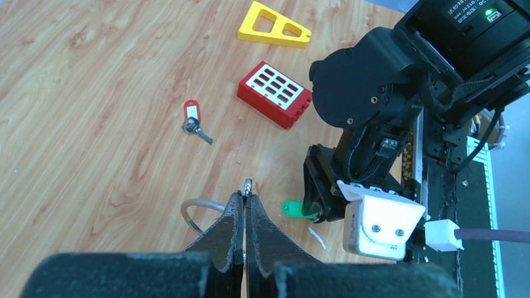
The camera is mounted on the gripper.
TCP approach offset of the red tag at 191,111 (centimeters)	26
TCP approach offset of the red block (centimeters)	28
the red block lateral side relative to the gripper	right
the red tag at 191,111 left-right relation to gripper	left
